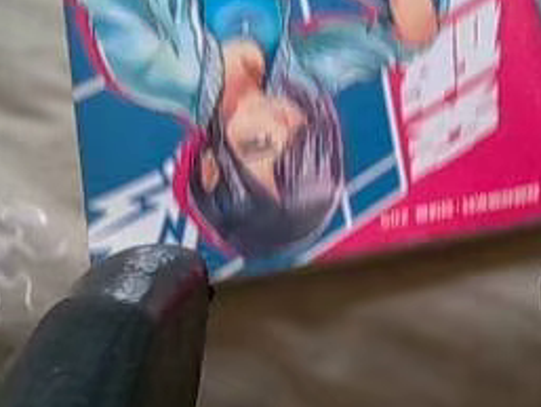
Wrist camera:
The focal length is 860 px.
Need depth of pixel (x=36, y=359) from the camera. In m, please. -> Depth: 0.069 metres.
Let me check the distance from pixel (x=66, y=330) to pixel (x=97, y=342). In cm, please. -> Somewhere around 0.4 centimetres.
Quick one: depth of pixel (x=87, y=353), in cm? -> 6.9 centimetres from the camera.
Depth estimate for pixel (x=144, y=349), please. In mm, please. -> I'd say 72 millimetres.
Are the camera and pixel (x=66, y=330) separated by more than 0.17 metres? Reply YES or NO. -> NO
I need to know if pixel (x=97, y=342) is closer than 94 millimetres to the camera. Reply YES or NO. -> YES
